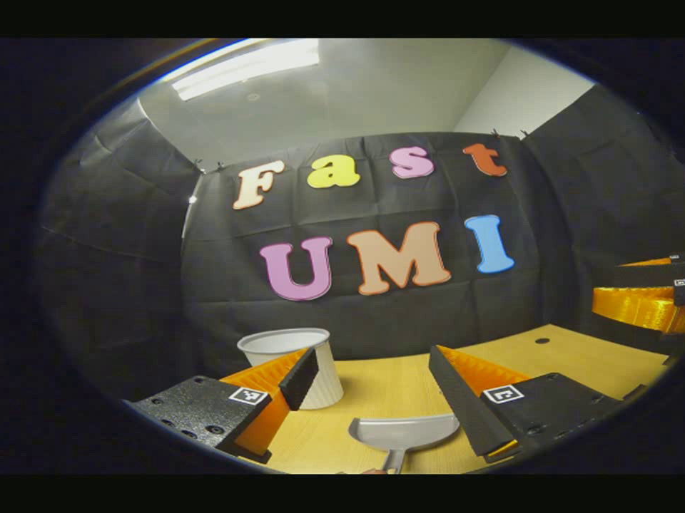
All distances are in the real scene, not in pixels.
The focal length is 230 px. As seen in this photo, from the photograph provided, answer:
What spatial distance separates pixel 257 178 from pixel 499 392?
1.325 m

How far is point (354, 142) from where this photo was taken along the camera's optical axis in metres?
1.102

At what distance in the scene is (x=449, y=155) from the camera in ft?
3.229

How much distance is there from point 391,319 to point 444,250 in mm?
411

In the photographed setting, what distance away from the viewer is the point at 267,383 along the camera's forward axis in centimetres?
9.4

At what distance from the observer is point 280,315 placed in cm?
96.3

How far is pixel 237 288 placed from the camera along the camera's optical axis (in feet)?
3.321

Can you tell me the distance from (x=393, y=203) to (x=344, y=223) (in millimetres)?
246

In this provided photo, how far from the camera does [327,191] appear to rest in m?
1.053

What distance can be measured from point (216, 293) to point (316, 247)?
59.5 cm

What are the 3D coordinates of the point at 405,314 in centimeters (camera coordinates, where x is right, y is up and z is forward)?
(26.1, -28.0, 89.6)

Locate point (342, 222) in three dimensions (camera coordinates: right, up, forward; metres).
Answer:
(-0.001, 0.173, 1.009)

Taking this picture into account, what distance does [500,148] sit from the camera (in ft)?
3.071

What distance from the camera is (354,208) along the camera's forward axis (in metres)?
1.014

